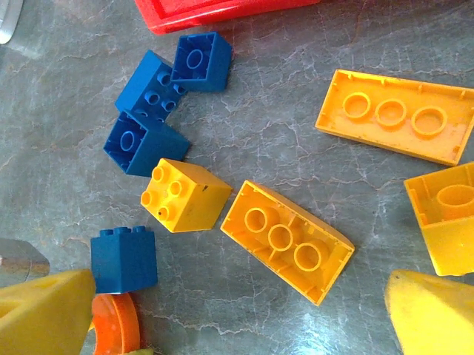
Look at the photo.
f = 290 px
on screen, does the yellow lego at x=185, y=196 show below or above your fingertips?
The yellow lego at x=185, y=196 appears above the fingertips in the image.
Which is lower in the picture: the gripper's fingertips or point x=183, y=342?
Point x=183, y=342 is lower in the picture.
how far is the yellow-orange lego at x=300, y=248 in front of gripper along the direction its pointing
0.041 m or so.
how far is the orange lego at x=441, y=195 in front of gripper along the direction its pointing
0.033 m or so.
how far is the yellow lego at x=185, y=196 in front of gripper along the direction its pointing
0.068 m or so.
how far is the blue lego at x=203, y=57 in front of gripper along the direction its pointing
0.131 m or so.
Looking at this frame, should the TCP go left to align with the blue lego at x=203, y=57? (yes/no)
yes
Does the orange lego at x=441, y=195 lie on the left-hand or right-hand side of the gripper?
Right.
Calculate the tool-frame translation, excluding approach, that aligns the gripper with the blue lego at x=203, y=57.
The gripper should go 0.024 m left and 0.059 m up.
